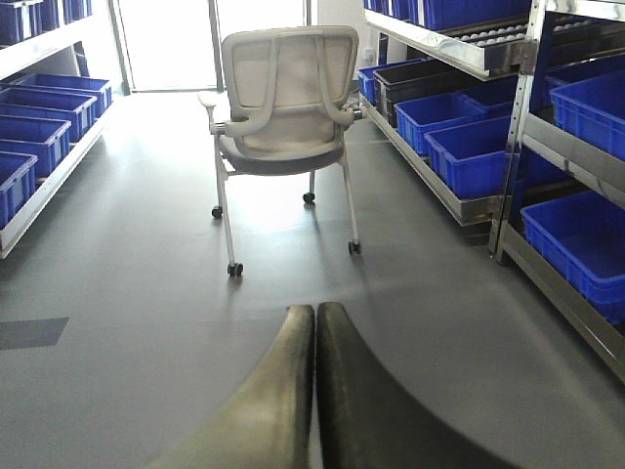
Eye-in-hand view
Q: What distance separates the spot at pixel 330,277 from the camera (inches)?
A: 70.7 inches.
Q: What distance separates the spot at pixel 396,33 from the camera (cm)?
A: 235.9 centimeters.
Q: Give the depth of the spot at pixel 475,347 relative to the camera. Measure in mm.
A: 1451 millimeters.
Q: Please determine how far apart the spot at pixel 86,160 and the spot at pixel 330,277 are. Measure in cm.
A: 193.2 centimeters.
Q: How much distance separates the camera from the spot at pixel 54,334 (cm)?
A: 157.0 centimeters.
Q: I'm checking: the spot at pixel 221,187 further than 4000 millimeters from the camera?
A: Nope.
